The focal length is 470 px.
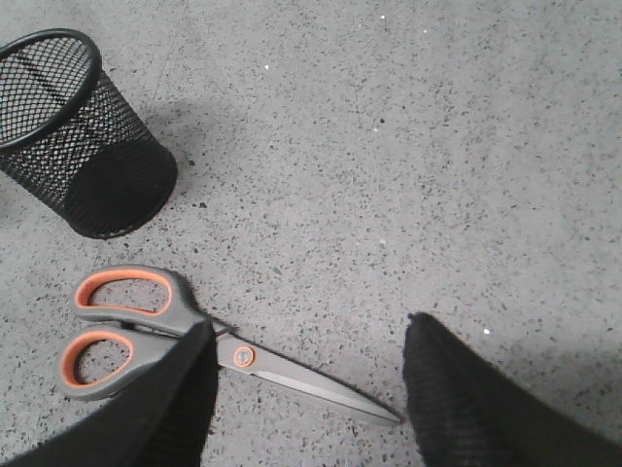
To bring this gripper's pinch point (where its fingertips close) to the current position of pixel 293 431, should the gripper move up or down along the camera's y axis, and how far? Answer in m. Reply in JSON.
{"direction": "down", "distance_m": 0.066}

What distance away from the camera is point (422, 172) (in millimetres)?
283

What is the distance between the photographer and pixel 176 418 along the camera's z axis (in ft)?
0.264

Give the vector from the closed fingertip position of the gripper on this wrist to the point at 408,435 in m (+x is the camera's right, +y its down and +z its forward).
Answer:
(0.041, 0.063, 0.097)

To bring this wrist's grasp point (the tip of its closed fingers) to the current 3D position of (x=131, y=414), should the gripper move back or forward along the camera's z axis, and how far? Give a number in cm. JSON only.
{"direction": "back", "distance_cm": 4.3}

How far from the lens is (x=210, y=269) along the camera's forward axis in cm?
28.2

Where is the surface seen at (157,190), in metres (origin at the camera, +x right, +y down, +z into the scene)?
(-0.101, -0.022, 0.309)

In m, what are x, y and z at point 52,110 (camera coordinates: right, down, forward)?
(-0.160, -0.069, 0.294)

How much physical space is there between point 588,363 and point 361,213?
0.133 meters

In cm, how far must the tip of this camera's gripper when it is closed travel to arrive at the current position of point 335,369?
12.6

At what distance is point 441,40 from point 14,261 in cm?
32.8

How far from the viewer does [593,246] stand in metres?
0.238

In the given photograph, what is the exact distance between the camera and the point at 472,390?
7.9 centimetres

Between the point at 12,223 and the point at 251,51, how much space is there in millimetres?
216

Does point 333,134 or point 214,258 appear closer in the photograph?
point 214,258

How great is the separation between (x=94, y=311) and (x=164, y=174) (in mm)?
95

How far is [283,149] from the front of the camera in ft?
1.044

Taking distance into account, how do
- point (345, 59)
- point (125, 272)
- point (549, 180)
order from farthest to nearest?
point (345, 59)
point (125, 272)
point (549, 180)

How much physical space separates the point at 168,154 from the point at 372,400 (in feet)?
0.696

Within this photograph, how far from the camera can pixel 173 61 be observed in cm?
39.3

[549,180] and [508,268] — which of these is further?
[549,180]

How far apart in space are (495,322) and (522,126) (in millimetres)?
123

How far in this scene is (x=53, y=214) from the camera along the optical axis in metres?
0.334

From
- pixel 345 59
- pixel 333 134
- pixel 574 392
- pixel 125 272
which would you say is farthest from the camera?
pixel 345 59

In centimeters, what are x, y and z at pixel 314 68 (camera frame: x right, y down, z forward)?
(0.0, -11.4, 35.2)

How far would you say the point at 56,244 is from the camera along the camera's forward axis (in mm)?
319

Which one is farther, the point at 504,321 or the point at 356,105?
the point at 356,105
